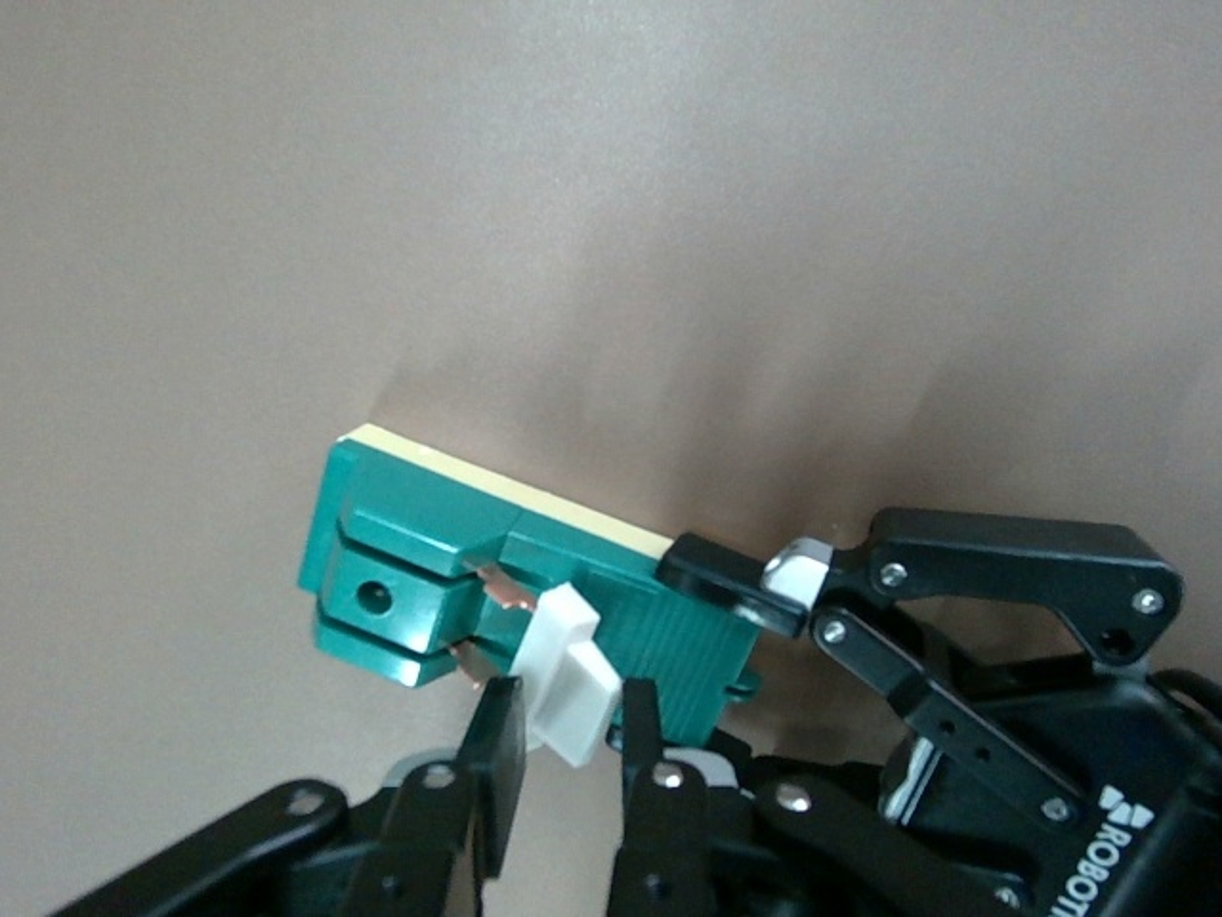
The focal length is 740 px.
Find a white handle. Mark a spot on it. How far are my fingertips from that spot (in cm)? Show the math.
Where the fingertips would meet: pixel (567, 730), depth ≈ 16.4 cm
White handle: pixel (569, 673), depth ≈ 16.2 cm
Forward = object depth − fingertip depth = 16.2 − 16.4 = -0.2 cm
Right of the fingertips ≈ 0.1 cm
Down from the fingertips ≈ -1.3 cm
Total distance = √(forward² + right² + down²) = √((-0.2)² + 0.1² + (-1.3)²) = 1.3 cm
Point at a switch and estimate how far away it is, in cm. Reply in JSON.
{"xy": [440, 545], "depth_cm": 16.4}
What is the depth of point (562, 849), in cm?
23.8
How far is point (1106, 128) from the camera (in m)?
0.168
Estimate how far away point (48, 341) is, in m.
0.212
